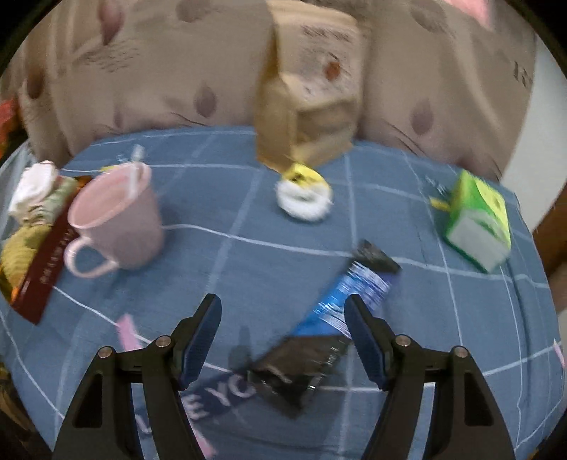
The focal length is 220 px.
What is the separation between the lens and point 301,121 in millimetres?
231

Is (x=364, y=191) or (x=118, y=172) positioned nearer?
(x=118, y=172)

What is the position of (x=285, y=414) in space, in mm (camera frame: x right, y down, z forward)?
(2, 124, 118)

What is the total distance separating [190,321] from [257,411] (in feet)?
0.318

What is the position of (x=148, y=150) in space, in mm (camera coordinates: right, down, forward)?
(-272, -183, 353)

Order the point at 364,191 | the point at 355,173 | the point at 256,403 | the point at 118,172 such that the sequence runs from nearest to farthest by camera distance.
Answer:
the point at 256,403
the point at 118,172
the point at 364,191
the point at 355,173

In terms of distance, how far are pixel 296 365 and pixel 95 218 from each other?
0.802ft

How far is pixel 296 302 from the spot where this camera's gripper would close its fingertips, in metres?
0.055

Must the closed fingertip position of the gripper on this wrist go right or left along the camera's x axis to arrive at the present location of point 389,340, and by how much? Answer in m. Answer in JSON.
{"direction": "right", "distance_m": 0.041}

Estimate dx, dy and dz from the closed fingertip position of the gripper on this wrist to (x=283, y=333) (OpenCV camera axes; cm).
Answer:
(0.0, 3.7, 3.3)

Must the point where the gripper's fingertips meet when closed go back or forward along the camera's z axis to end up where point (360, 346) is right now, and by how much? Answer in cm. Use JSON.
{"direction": "back", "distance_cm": 4.5}

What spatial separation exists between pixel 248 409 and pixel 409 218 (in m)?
0.274

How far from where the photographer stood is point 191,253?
0.674ft

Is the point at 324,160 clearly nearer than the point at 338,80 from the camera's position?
No

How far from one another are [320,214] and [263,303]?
0.108m

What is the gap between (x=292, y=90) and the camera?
0.642 feet

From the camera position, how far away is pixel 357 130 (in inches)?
14.63

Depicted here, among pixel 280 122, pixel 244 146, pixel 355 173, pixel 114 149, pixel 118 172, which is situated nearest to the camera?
pixel 118 172

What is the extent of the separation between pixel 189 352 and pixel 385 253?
0.206 meters

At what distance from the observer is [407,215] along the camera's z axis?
0.825 ft

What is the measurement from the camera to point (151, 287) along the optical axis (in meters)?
0.178

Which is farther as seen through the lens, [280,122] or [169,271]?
[280,122]

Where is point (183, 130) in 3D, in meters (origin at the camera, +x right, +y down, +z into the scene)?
(-0.218, -0.243, 0.400)

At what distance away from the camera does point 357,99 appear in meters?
0.286

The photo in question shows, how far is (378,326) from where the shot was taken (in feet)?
0.264

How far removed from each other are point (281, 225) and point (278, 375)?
152mm

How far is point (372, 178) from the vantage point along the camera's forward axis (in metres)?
0.297
